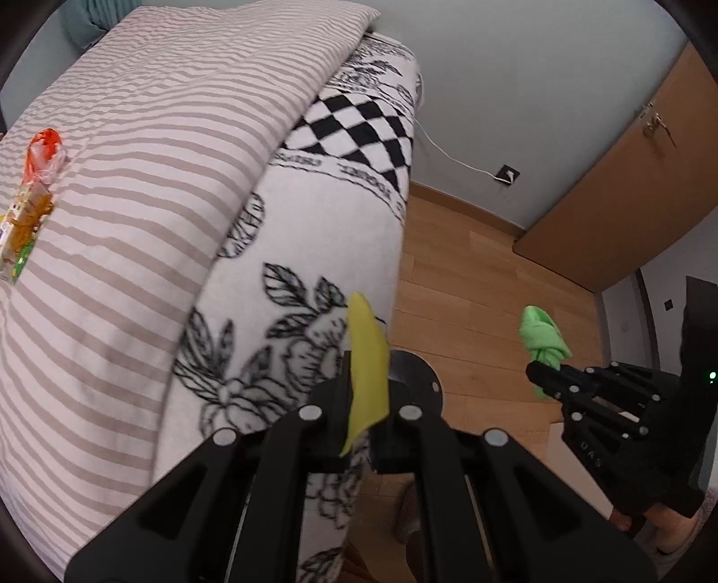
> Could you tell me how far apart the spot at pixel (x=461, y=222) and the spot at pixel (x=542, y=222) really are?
15.5 in
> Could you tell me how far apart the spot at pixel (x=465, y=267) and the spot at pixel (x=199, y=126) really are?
42.6 in
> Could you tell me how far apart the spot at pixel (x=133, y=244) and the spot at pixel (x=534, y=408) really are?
50.1 in
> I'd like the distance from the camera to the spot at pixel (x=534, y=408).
35.5 in
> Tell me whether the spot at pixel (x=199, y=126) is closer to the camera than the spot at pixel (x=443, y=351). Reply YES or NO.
YES
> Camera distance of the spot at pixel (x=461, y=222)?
47.6 in
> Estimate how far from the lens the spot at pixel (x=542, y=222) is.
40.0 in
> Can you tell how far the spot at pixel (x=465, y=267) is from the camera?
43.2 in
